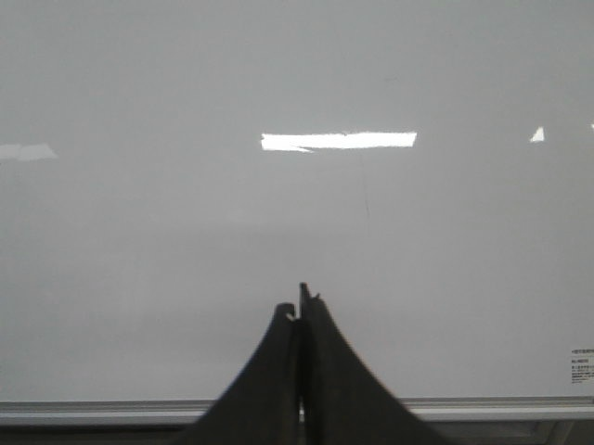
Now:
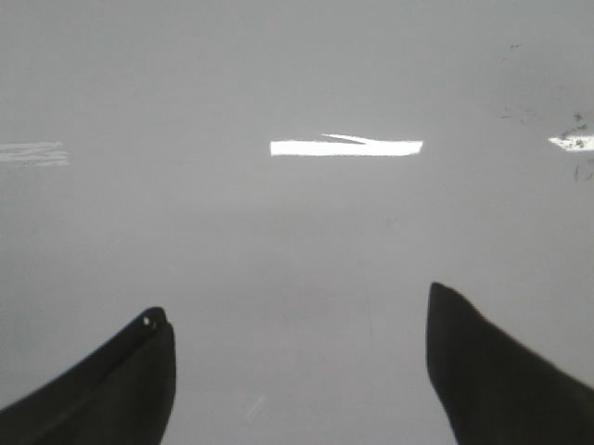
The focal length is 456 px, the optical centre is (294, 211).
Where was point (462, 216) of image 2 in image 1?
[473, 70]
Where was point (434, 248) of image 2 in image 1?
[441, 110]
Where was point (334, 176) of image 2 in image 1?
[324, 26]
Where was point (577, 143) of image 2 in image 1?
out of view
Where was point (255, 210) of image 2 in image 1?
[233, 69]
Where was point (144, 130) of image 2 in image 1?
out of view
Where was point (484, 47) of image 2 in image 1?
out of view
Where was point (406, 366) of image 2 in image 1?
[410, 249]
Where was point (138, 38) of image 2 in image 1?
out of view
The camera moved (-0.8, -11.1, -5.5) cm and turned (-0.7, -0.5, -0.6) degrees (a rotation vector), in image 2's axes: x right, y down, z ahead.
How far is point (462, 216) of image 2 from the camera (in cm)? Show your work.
In image 1: (473, 70)
Lens distortion: small
Without the rotation = (473, 70) rotated by (0.7, 0.5, 0.6) degrees = (480, 65)
Shift in y = 65 - 216 = -151 px
Pixels from centre = 65 - 211 = -146 px
Depth = (focal length * move down - pixels from centre * move ahead) / shift = (456 * (-11.1) - (-146) * (-5.5)) / (-151) = (-5061.6 - 803) / (-151) = -5864.6 / (-151) = 38.8 cm
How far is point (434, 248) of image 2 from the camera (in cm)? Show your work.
In image 1: (441, 110)
Lens distortion: small
Without the rotation = (441, 110) rotated by (0.7, 0.5, 0.6) degrees = (447, 105)
Shift in y = 105 - 248 = -143 px
Pixels from centre = 105 - 211 = -106 px
Depth = (focal length * move down - pixels from centre * move ahead) / shift = (456 * (-11.1) - (-106) * (-5.5)) / (-143) = (-5061.6 - 583) / (-143) = -5644.6 / (-143) = 39.5 cm
